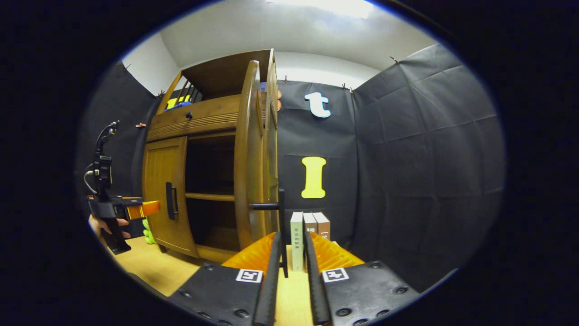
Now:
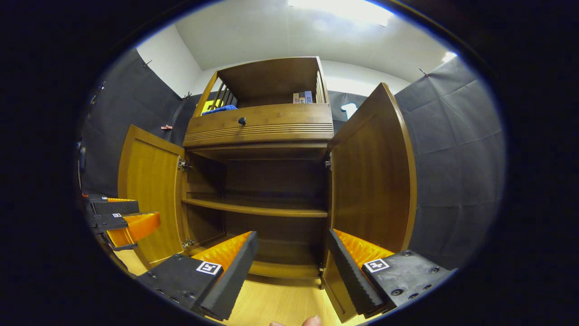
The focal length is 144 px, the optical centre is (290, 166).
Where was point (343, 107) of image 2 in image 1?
[306, 96]
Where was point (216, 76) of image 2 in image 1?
[180, 75]
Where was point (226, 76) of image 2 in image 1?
[190, 74]
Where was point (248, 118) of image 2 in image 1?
[194, 112]
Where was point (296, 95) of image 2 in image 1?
hidden
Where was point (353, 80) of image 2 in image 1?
[329, 71]
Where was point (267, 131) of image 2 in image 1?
[207, 123]
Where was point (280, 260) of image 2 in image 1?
[236, 247]
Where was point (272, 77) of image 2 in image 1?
[231, 71]
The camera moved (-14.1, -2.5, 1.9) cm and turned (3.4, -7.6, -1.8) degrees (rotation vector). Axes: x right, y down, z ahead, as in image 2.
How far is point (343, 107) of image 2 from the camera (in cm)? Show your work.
Same point in image 1: (306, 96)
Lens distortion: too large to triangulate
Estimated depth ≈ 108.1 cm
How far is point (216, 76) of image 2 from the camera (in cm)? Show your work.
Same point in image 1: (180, 75)
Lens distortion: too large to triangulate
Estimated depth ≈ 58.5 cm
